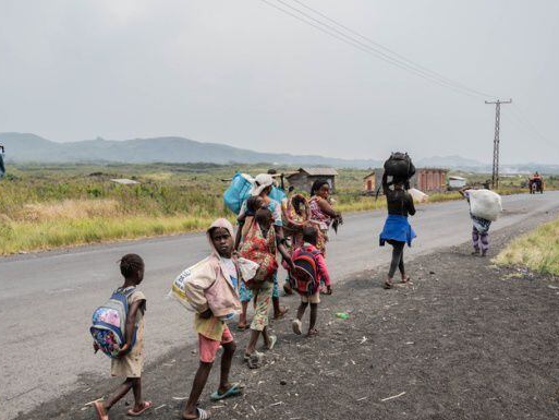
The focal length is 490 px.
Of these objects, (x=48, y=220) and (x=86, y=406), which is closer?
(x=86, y=406)

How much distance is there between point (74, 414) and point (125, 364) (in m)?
0.71

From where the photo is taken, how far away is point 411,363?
190 inches

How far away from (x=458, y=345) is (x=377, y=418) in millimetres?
1881

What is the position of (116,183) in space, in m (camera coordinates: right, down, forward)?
(-9.07, -1.43, 27.00)

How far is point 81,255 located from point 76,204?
7580 millimetres

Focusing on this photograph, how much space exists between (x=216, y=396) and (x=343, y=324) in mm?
2481

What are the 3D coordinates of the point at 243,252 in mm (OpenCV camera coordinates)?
(-405, 479, 5480)

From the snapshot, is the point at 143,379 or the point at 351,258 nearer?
the point at 143,379

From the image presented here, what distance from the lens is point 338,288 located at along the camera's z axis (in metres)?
8.31

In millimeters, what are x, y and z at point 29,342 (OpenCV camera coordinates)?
(-2901, 1536, 5582)

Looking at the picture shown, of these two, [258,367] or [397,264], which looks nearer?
[258,367]

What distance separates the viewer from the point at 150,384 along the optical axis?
4.54m

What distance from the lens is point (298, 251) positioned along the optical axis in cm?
574

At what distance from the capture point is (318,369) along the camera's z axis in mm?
4780

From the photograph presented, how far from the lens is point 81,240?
14.0m

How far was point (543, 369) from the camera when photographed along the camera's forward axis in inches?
183

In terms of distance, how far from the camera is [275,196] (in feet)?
22.7

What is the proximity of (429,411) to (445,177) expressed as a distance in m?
46.8

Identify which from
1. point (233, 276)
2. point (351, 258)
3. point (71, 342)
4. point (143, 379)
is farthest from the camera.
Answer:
point (351, 258)

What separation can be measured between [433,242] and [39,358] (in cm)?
1130

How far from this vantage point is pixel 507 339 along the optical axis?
213 inches

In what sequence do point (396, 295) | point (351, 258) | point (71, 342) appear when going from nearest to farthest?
point (71, 342), point (396, 295), point (351, 258)
